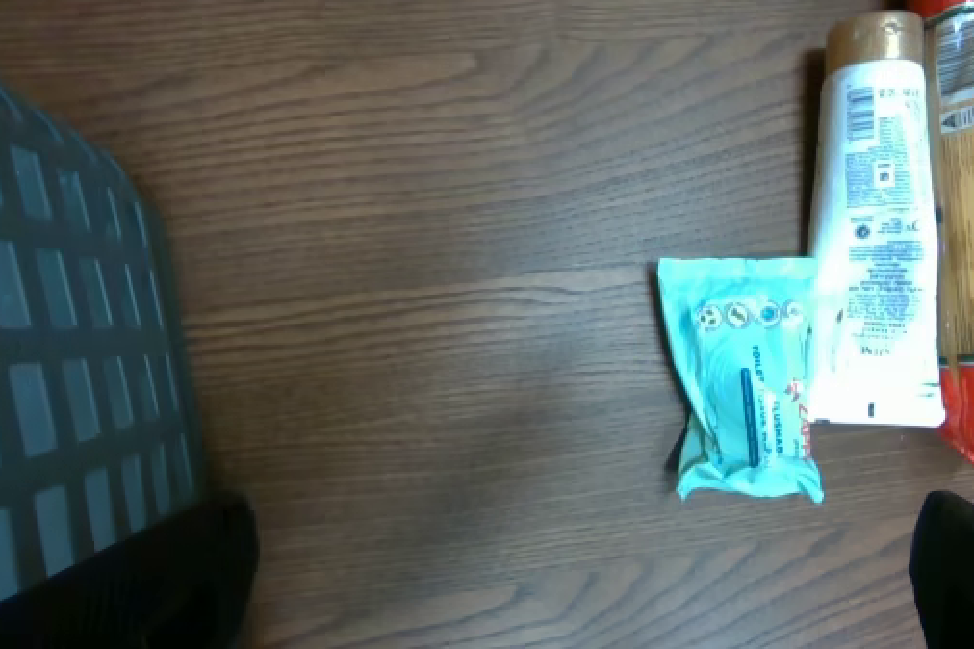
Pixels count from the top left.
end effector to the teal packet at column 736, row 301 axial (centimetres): 22.1
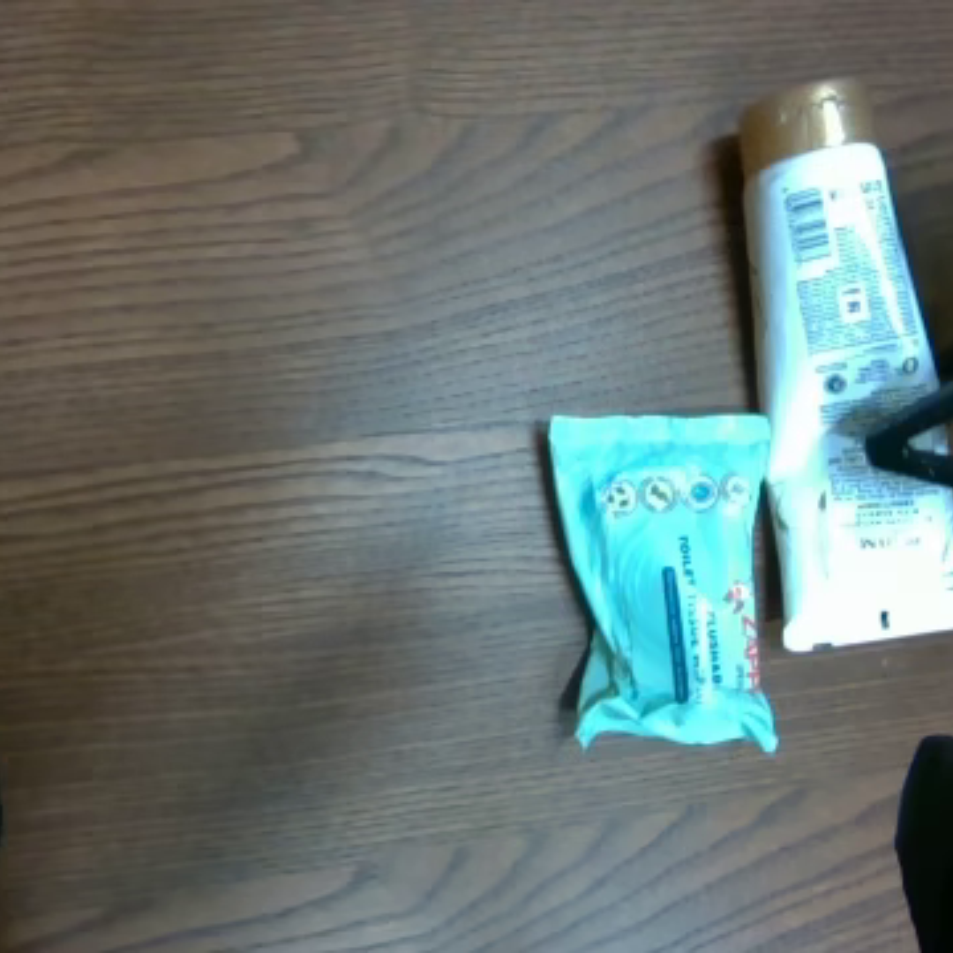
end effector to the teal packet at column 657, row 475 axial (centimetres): 22.1
